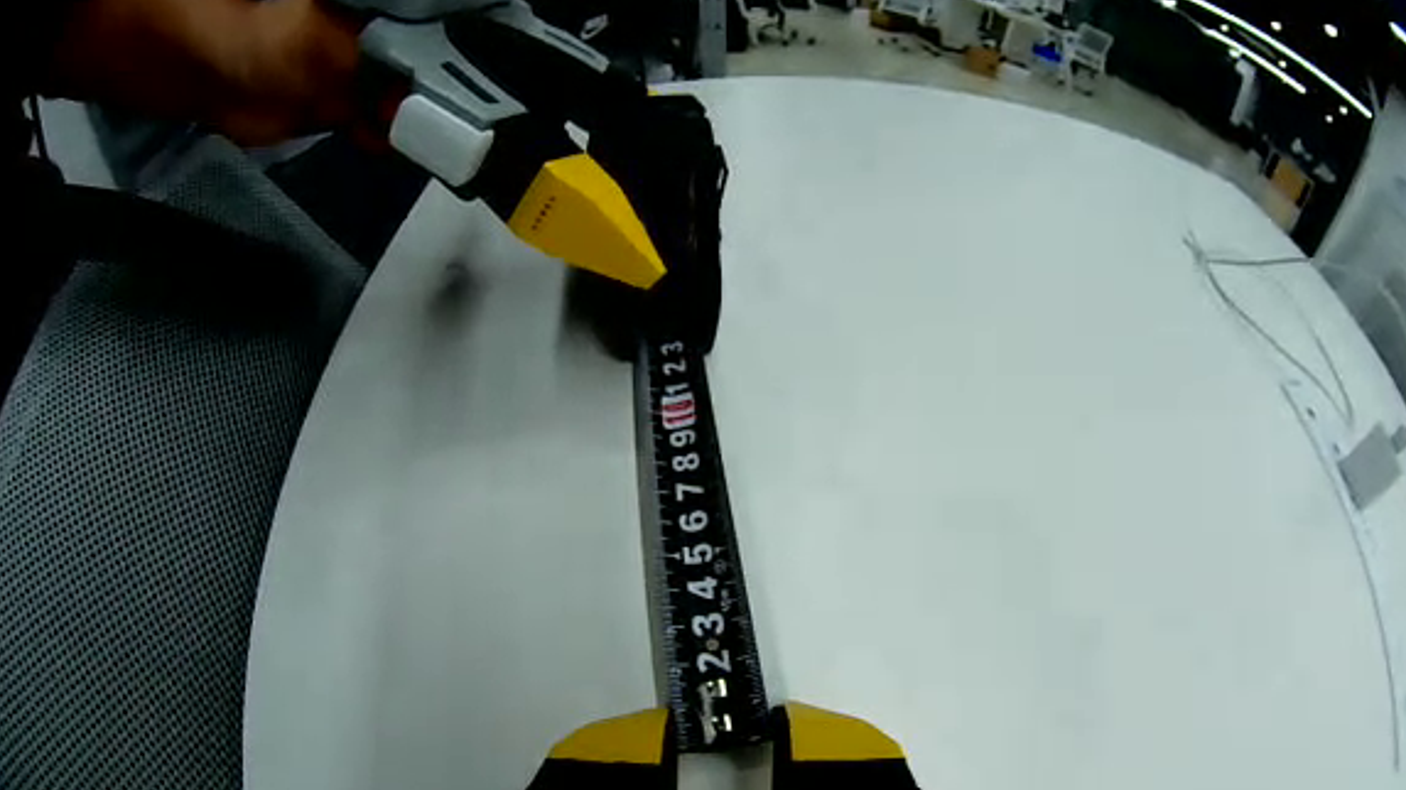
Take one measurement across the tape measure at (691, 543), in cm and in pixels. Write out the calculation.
Real span ≈ 2.3 cm
Edges: (647, 552), (734, 536)
Span in the image = √((734 - 647)² + (552 - 536)²) = 88 px
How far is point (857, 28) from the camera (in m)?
2.923
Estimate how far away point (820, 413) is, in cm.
17.8
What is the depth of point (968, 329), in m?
0.203
